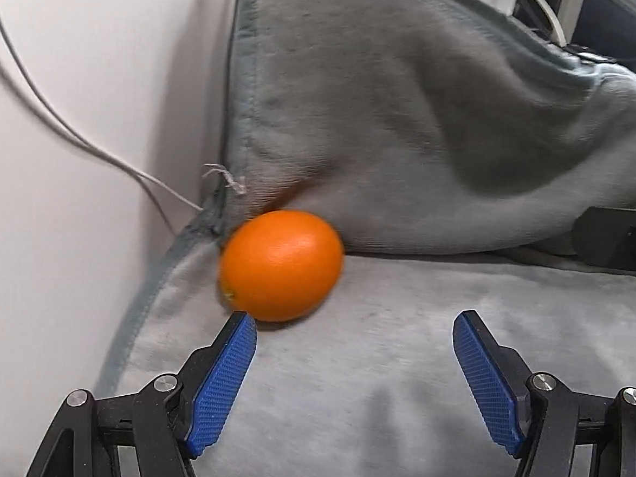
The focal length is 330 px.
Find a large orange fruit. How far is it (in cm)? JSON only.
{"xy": [281, 262], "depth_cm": 17.2}
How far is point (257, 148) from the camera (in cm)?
19.2
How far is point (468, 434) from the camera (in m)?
0.157
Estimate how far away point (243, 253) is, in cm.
17.0
